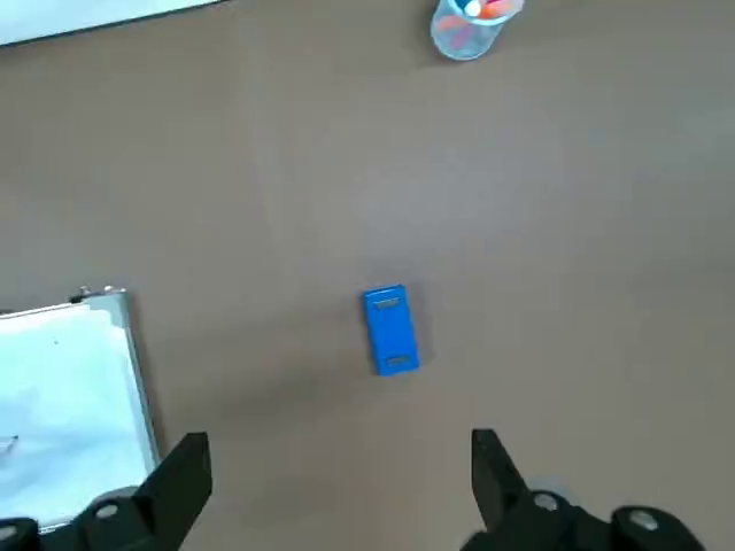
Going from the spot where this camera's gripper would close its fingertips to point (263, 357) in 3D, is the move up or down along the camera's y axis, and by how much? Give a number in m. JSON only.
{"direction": "down", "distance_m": 0.050}

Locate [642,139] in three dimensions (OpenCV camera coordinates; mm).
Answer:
(353, -178, 569)

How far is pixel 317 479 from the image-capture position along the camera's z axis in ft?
1.944

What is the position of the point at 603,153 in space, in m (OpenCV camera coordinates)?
(0.302, -0.160, 0.569)

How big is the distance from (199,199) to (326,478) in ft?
1.323

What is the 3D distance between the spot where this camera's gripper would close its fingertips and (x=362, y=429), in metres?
0.458

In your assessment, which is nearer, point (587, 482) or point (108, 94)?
point (108, 94)

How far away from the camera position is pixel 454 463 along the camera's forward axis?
0.593 meters

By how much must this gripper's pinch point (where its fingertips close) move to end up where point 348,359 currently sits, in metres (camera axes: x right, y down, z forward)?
(-0.018, 0.053, 0.427)

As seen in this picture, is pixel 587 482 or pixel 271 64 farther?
pixel 587 482

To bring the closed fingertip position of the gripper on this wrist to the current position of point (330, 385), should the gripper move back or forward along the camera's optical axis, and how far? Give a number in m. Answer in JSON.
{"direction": "forward", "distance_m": 0.429}

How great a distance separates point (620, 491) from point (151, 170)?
754 mm

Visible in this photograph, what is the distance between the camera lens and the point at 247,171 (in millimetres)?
566

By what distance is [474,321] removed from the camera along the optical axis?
581 mm

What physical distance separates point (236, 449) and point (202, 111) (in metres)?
0.441

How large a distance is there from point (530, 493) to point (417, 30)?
583 millimetres

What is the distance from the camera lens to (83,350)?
1.878ft

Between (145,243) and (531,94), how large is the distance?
20.89 inches

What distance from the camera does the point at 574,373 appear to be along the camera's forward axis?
587mm

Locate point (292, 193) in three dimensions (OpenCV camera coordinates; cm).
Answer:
(-9.8, -10.8, 56.9)

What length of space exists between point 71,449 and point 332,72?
59.7cm

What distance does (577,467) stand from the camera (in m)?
0.595

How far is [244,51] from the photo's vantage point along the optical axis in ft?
1.827

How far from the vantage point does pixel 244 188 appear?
567 mm
